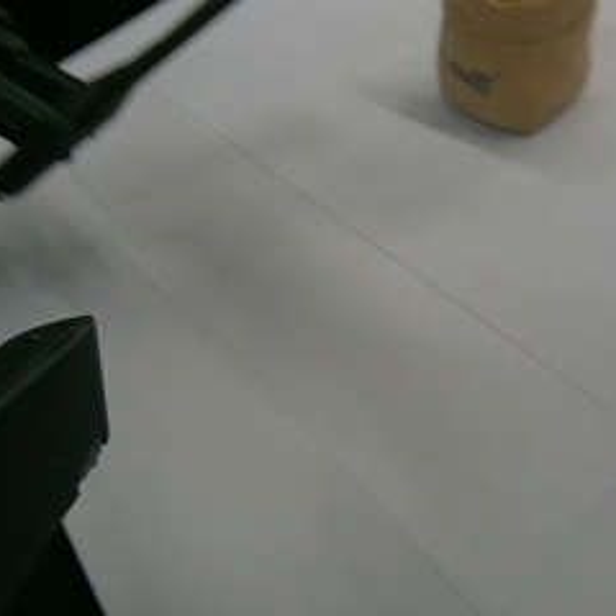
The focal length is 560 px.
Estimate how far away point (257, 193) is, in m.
0.346
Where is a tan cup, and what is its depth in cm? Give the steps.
Location: (512, 42)
Edge pixels: (440, 66), (589, 66)
Apparent span = 589 − 440 = 149 px
True span ≈ 7.9 cm
Depth = focal length × true span / apparent span = 560 × 7.9 / 149 = 29.7 cm
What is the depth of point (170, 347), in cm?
29.2
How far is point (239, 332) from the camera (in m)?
0.287
